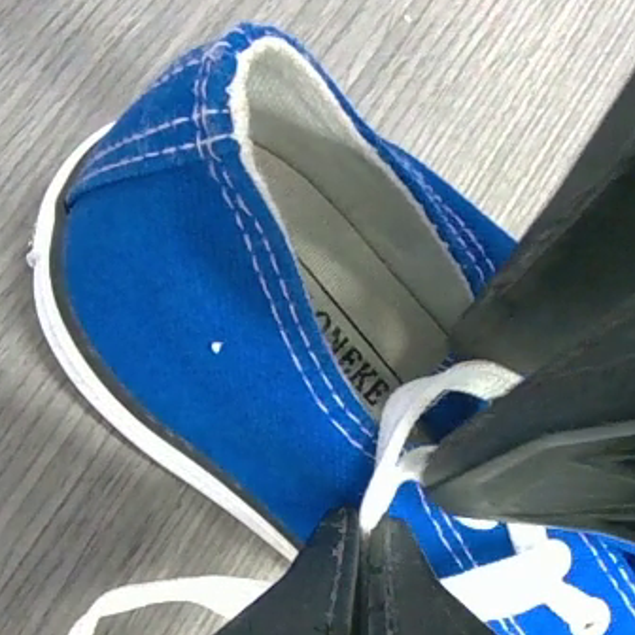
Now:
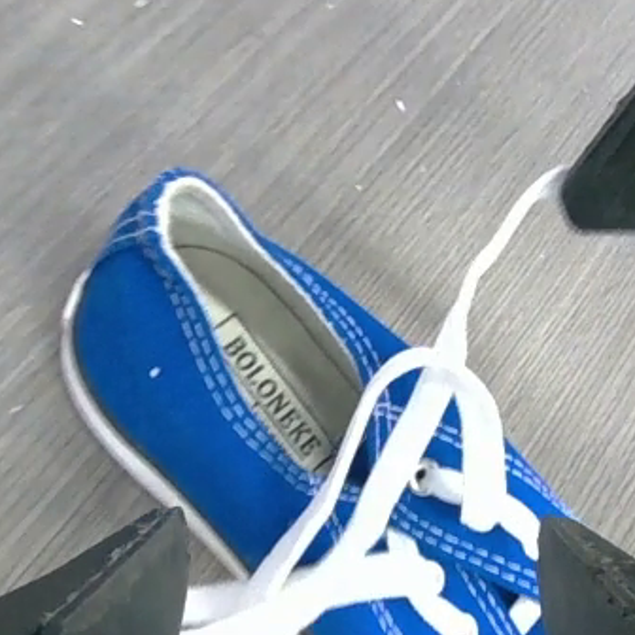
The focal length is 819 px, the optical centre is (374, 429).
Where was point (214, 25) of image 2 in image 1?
out of view
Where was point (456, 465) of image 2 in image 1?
hidden
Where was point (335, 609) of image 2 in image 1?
hidden
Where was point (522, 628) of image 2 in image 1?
out of view
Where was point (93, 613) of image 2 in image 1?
on the gripper
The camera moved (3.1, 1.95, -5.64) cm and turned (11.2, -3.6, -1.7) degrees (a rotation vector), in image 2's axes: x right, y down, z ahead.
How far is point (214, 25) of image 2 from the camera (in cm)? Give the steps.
Match in image 1: out of view, so can't triangulate
Depth ≈ 26.8 cm
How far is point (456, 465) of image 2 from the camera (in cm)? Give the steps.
Match in image 1: hidden, so can't triangulate
Depth ≈ 21.3 cm
